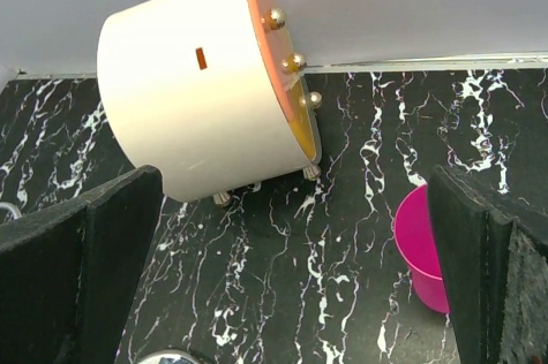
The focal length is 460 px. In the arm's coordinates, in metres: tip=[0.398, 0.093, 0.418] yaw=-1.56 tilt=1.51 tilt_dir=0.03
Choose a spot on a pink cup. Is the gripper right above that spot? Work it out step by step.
Pink cup: pixel (413, 233)
Going straight down, the gripper lands at: (404, 357)
Offset right in the image ≈ 0.030 m
Offset up in the image ≈ 0.080 m
Image right, in the arm's axes = (cos(yaw), sin(yaw)) = (cos(-1.56), sin(-1.56)) = (0.011, -1.000)
Image up, in the arm's axes = (-sin(yaw), cos(yaw)) = (1.000, 0.011)
Move = offset right × image right + offset up × image up = 0.030 × (0.011, -1.000) + 0.080 × (1.000, 0.011) = (0.080, -0.029) m
Target = tip + move = (0.398, 0.093) + (0.080, -0.029) = (0.478, 0.064) m
Length of the move = √(0.080² + (-0.029)²) = 0.085 m
Lined up (within 0.02 m)? 0.085 ≥ 0.02, so no
